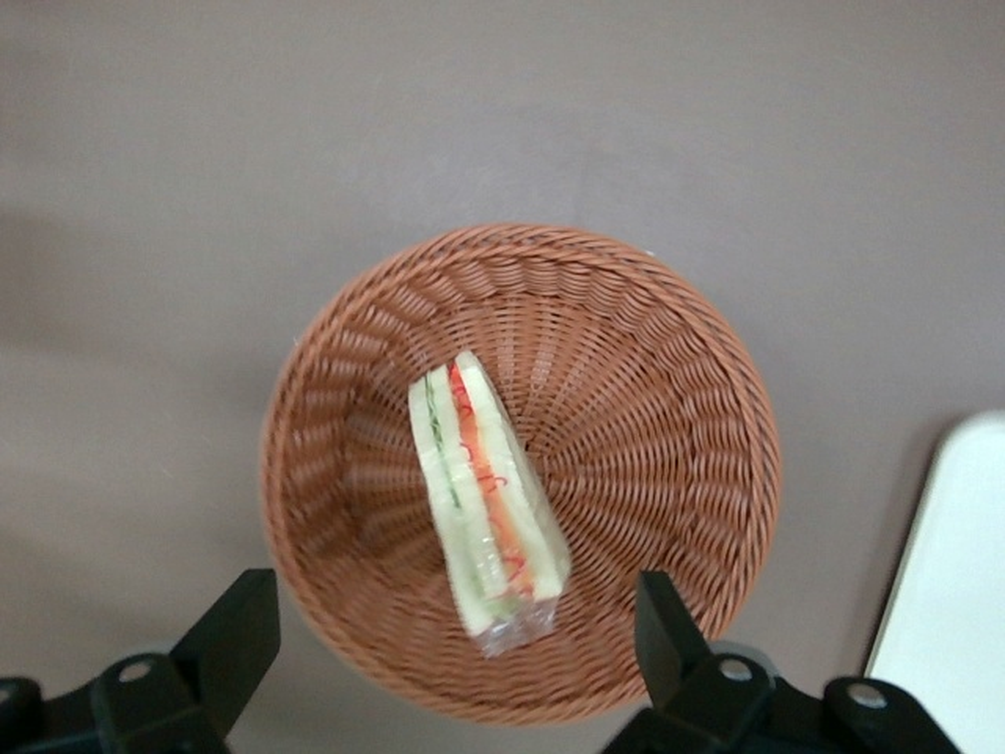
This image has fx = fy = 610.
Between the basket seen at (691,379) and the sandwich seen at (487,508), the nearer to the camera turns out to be the sandwich.
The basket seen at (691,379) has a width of 0.29 metres.
